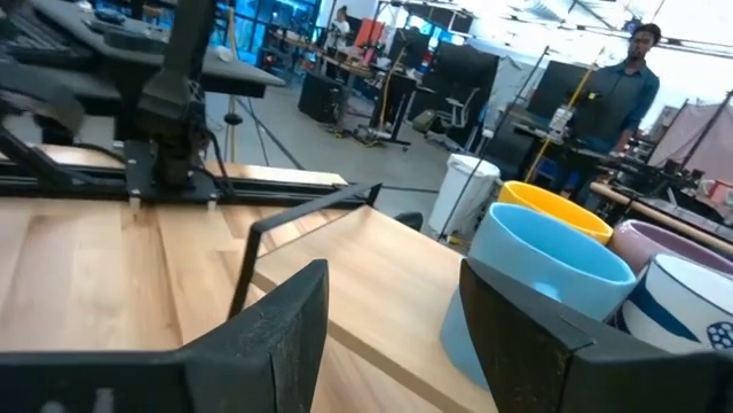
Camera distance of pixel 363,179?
Depth: 3.45 meters.
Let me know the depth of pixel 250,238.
0.25 meters from the camera.
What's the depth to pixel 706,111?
Around 2.86 meters.
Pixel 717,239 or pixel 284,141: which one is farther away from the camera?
Pixel 284,141 is further.
